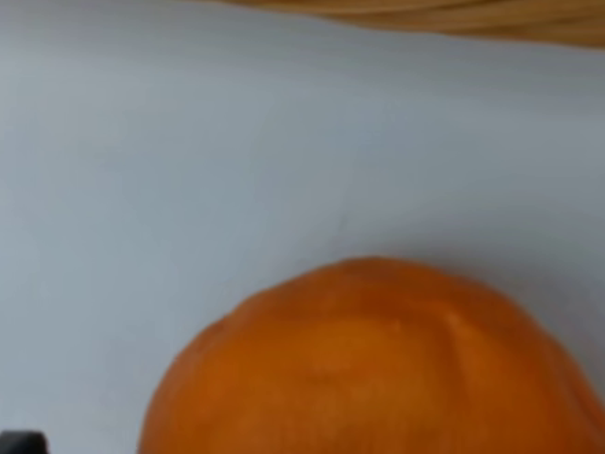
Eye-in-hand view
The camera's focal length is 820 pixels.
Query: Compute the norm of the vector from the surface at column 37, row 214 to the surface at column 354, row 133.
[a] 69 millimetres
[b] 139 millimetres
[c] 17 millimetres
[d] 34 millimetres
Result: [a]
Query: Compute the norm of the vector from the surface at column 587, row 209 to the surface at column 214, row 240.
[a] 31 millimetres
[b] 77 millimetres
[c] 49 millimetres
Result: [b]
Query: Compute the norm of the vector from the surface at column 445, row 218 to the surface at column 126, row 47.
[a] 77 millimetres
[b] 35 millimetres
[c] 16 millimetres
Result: [a]
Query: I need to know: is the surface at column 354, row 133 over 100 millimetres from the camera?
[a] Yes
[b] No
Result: [a]
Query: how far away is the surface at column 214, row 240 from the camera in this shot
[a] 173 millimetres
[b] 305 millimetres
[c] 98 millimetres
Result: [a]
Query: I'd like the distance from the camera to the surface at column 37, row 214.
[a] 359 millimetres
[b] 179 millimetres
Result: [b]
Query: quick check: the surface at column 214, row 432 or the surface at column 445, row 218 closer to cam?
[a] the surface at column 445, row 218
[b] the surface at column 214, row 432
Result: [b]
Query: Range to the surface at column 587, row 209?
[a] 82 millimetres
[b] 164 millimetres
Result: [b]
